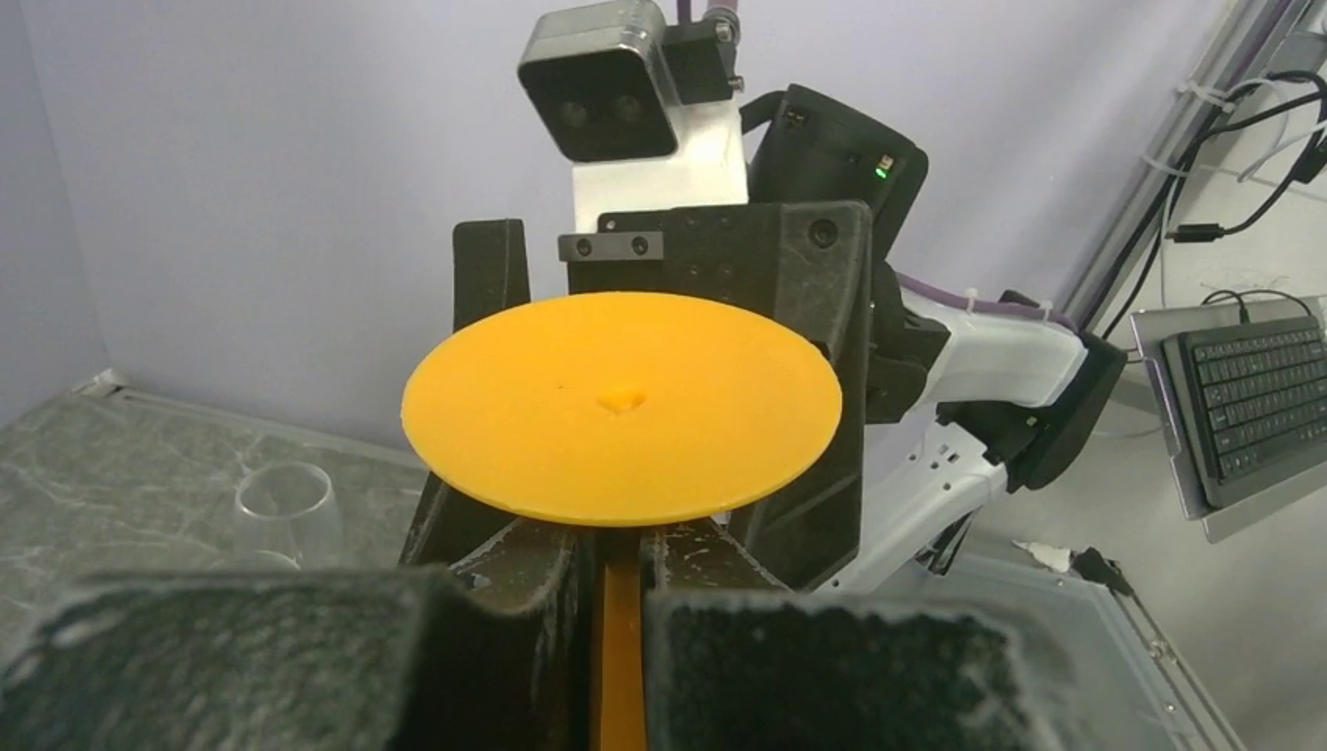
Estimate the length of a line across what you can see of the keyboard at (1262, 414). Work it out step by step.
Real span: about 14.1 cm
Edge pixels: (1238, 326), (1281, 481)
Span in pixels = sqrt((1281 - 1238)^2 + (481 - 326)^2) = 161 px
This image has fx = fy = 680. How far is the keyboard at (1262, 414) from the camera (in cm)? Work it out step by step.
Depth = focal length * real span / span in pixels = 680 * 14.1 / 161 = 59.6 cm
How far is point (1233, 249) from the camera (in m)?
0.670
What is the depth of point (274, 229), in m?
0.684
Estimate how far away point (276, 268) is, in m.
0.707
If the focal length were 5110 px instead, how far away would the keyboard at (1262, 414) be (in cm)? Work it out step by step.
Depth = focal length * real span / span in pixels = 5110 * 14.1 / 161 = 447.5 cm
